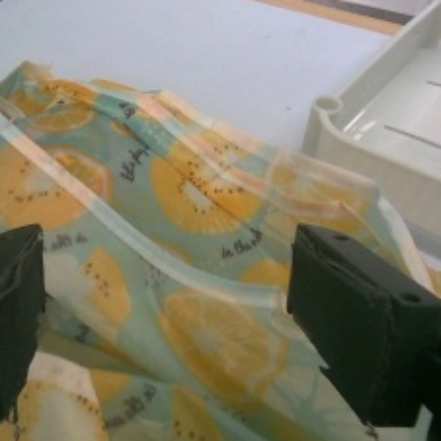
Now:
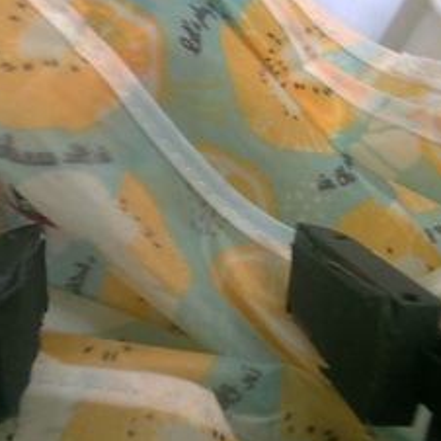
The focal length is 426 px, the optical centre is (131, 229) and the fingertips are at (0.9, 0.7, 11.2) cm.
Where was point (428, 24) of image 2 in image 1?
[323, 138]
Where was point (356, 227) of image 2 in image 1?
[253, 280]
